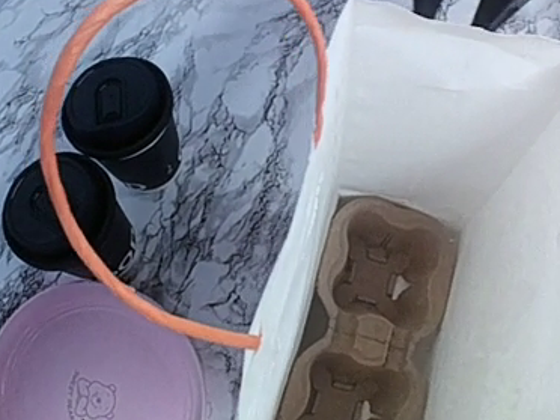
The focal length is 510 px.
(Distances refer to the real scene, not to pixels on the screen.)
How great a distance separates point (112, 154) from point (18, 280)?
184 millimetres

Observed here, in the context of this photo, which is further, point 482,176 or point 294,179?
point 294,179

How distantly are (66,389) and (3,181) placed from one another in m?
0.224

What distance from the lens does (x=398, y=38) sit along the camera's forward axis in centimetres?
21.1

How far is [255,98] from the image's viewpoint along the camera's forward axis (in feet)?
1.607

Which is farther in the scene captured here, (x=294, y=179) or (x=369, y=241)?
(x=294, y=179)

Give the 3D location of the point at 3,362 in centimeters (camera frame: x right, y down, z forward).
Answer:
(-23.8, 13.6, 38.5)

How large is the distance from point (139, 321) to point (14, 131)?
0.255 meters

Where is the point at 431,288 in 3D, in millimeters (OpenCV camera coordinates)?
(119, 61, 386)

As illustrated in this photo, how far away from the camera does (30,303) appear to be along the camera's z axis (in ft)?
1.306

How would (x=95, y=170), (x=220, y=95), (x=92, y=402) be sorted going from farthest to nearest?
(x=220, y=95) > (x=92, y=402) > (x=95, y=170)

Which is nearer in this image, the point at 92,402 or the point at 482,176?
the point at 482,176

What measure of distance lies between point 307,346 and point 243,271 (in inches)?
3.89

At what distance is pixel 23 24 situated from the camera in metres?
0.543

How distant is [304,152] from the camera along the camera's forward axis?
467mm

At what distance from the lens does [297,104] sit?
19.13 inches

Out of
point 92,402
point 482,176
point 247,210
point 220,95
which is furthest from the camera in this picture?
point 220,95

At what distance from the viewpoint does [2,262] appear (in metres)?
0.437

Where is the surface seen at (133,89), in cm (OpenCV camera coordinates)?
(-10.8, -8.9, 35.8)

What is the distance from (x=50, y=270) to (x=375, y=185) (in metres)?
0.245

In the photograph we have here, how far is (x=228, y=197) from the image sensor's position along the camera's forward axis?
45.5cm

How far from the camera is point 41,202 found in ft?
1.068

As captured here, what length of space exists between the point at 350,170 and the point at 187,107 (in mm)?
202
